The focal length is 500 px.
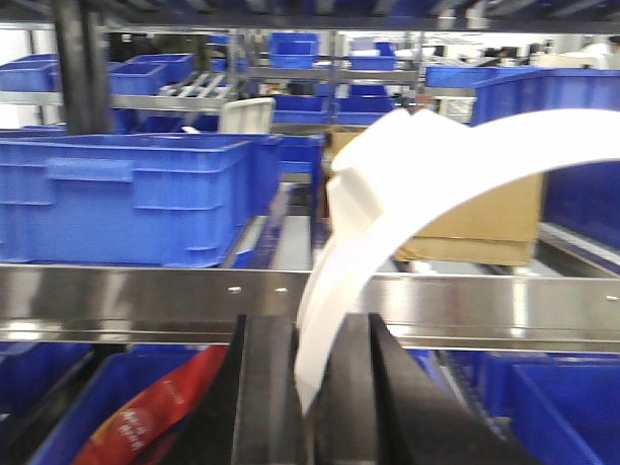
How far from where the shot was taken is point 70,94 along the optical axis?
1.077 m

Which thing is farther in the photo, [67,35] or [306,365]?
[67,35]

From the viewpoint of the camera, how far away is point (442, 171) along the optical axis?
0.095 meters

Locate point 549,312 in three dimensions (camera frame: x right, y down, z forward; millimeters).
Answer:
(309, 103, 657)

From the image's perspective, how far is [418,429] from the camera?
0.075m

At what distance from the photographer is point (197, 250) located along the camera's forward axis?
0.670 meters

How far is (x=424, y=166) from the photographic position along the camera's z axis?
0.326ft

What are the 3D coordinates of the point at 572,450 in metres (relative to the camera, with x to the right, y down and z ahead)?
(0.461, 0.382, 0.902)

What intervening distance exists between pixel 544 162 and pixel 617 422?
1.347m

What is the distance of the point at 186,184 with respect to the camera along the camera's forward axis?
651 mm

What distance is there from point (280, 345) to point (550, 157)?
0.064m

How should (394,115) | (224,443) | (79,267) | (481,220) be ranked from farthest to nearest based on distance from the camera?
(481,220), (79,267), (394,115), (224,443)

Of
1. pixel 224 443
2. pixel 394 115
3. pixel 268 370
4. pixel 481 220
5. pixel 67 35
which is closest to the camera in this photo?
pixel 224 443

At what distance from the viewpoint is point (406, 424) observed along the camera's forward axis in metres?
0.075

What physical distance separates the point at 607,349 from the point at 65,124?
3.567 feet

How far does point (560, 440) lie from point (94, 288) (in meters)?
0.853

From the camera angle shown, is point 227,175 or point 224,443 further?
point 227,175

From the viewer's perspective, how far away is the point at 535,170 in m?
0.090

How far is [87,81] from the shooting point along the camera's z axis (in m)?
1.085

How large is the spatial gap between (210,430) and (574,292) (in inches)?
26.45

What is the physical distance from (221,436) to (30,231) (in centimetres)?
68.5

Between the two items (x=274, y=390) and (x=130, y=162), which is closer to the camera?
(x=274, y=390)

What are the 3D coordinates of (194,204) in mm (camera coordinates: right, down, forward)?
(-152, -37, 654)
